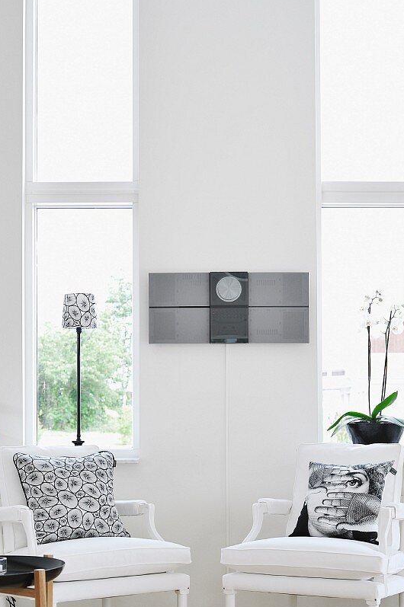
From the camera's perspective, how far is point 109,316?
448cm

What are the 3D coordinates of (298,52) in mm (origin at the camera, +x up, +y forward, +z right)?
(1332, 4467, 510)

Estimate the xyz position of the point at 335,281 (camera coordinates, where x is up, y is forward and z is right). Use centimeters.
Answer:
(12, 455, 73)

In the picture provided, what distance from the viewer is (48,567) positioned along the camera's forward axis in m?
2.78

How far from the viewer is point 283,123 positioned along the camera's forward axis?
4.43 m

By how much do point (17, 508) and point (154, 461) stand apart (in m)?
1.02

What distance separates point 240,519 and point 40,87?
2.58 metres

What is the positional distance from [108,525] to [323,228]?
2.00m

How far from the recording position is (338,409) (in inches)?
176

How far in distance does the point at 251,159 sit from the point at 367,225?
0.75 metres

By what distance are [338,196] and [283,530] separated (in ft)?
5.95

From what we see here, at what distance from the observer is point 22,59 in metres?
4.41

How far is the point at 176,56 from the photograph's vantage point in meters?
4.45

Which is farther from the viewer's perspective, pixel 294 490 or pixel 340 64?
pixel 340 64

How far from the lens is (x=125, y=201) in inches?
177

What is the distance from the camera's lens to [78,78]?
15.1 ft

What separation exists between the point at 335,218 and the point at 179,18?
1.35m

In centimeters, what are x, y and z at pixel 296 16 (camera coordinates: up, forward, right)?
(153, 449, 50)

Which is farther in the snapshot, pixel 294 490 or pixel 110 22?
pixel 110 22

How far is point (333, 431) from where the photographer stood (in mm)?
4358
